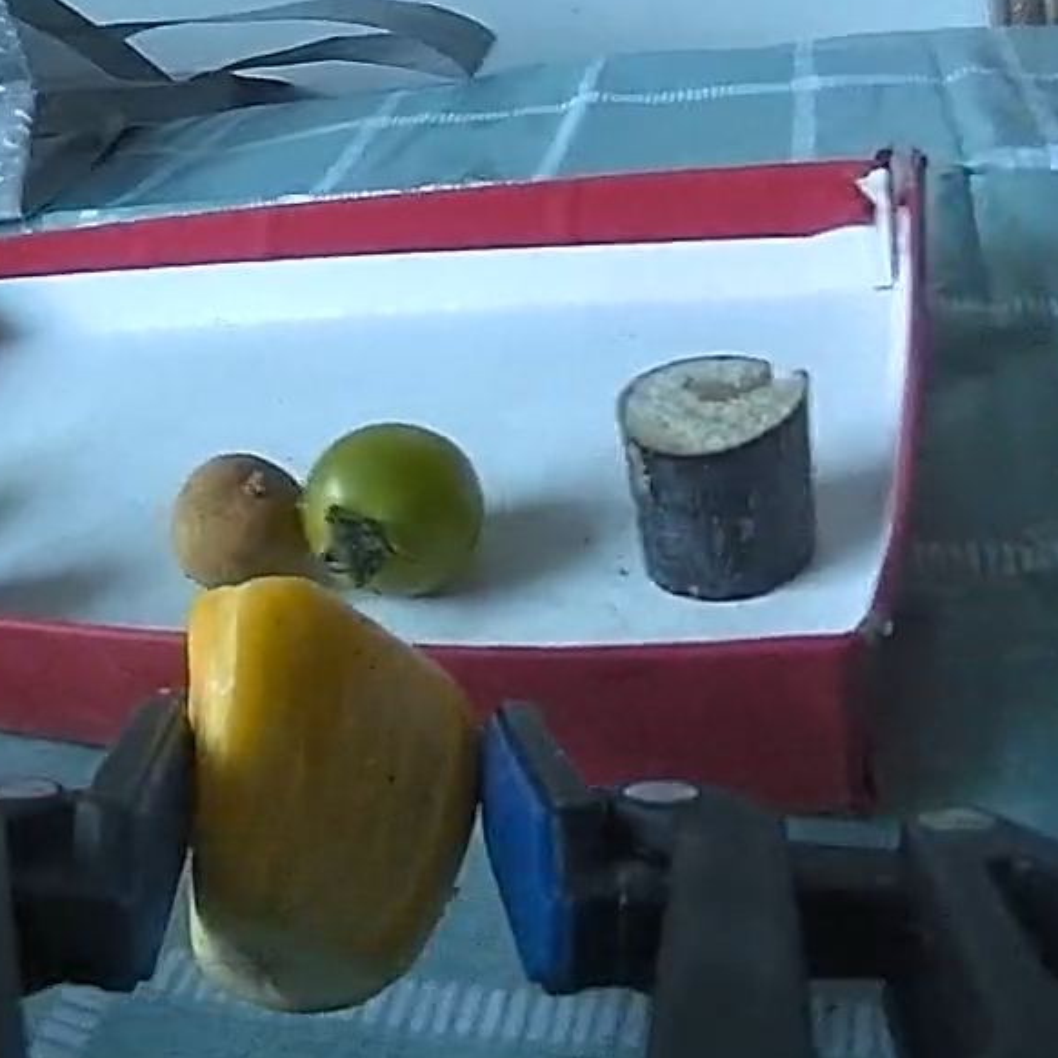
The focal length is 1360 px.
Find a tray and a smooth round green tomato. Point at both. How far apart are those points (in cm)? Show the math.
Tray: pixel (53, 380), depth ≈ 39.8 cm
Smooth round green tomato: pixel (397, 495), depth ≈ 25.1 cm
Offset in the image plane ≈ 9.7 cm
Depth offset = 39.8 − 25.1 = 14.7 cm
Straight-line distance = √(offset in the image plane² + depth offset²) = √(9.7² + 14.7²) = 17.6 cm
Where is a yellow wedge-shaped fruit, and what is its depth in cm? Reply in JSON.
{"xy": [337, 740], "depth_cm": 12.4}
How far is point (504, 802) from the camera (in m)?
0.116
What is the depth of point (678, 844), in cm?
8.7
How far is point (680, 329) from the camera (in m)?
0.331
